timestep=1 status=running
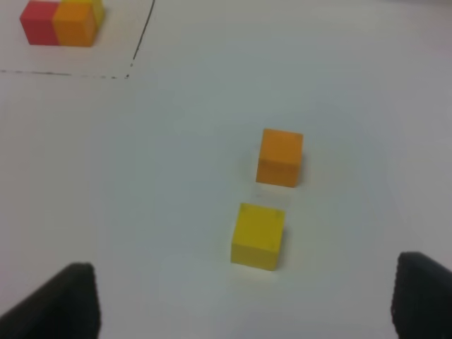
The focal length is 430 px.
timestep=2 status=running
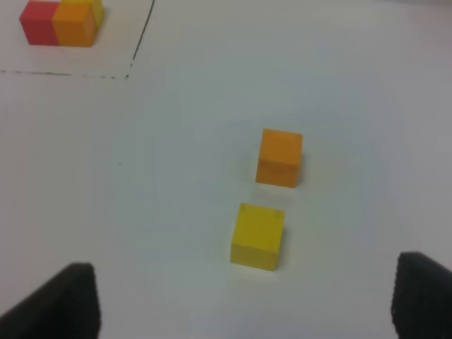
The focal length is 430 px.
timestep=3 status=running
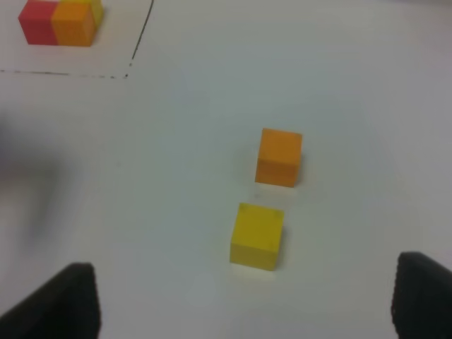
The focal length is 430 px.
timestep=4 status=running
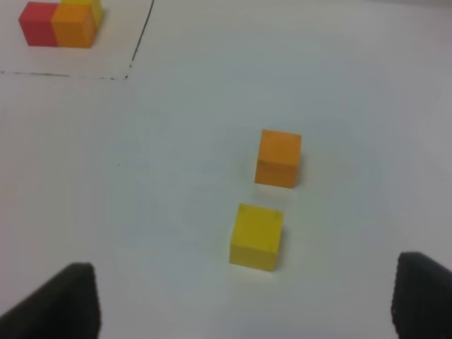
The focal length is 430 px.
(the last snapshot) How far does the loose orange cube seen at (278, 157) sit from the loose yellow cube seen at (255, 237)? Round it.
Approximately 4 in
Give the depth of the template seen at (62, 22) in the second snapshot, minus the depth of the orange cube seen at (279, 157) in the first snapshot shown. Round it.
6 in
